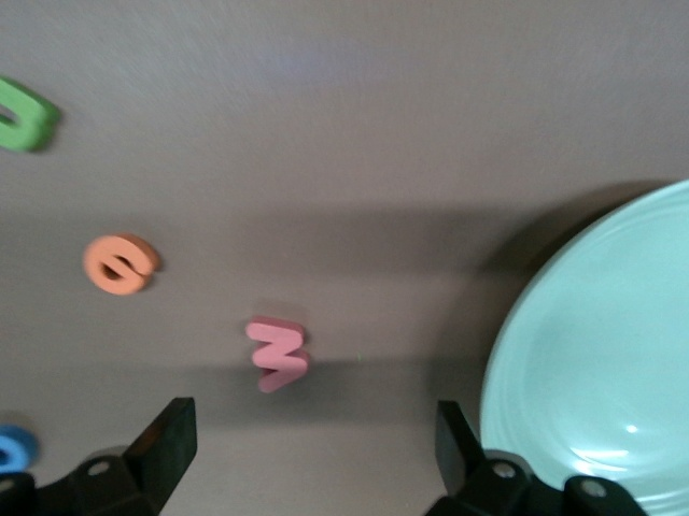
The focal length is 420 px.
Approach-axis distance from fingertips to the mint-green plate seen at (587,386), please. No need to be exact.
The mint-green plate is 4 centimetres ahead.
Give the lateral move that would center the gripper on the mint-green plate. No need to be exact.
It's 13 centimetres right.
